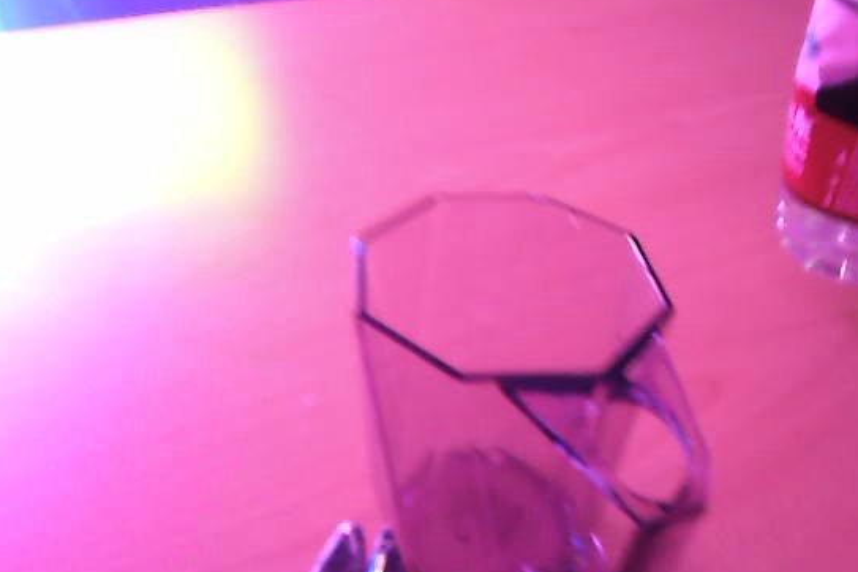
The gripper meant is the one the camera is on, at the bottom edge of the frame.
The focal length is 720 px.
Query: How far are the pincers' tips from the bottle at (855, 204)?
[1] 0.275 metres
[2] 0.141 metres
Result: [1]
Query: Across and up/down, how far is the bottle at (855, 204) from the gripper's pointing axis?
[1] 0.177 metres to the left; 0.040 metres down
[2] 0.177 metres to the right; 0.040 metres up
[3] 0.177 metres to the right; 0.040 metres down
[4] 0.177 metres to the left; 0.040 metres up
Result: [3]
